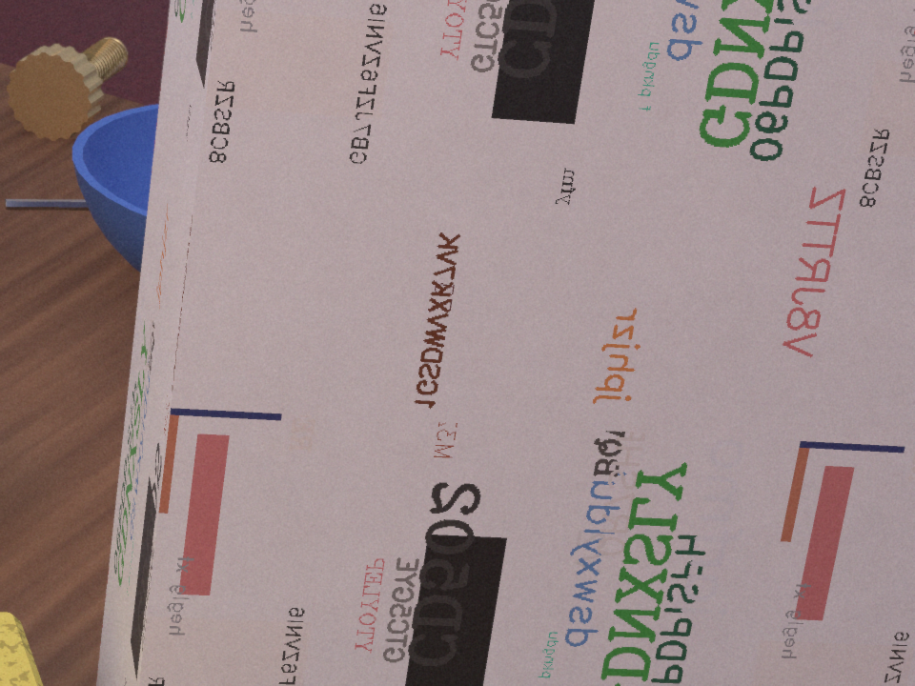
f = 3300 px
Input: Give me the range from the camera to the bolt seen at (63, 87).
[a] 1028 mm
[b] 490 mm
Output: a
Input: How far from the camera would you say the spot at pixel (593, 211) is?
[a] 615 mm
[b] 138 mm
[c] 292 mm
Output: a
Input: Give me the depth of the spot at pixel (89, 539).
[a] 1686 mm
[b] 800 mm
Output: b
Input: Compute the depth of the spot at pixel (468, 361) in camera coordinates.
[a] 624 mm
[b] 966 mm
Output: a
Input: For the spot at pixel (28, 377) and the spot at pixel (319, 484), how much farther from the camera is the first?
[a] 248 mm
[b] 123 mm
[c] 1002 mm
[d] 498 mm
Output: a
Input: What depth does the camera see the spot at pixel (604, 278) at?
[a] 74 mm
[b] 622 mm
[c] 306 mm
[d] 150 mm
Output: b
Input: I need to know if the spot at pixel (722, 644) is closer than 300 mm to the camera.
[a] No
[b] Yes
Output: a
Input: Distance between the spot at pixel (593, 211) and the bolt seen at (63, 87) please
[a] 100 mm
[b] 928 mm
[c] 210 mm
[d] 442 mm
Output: d
